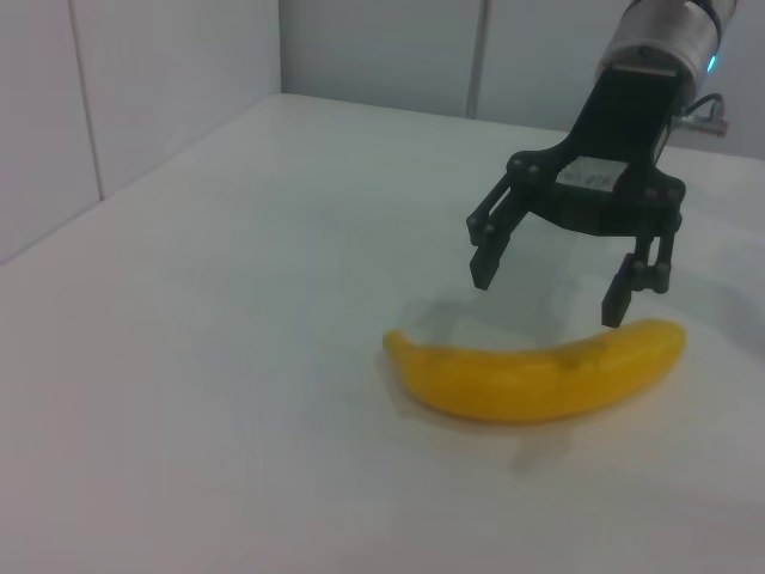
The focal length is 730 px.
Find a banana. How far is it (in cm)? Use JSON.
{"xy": [538, 380], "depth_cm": 39.5}
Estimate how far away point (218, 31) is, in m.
0.71
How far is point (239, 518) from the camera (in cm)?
33.5
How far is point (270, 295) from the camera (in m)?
0.49
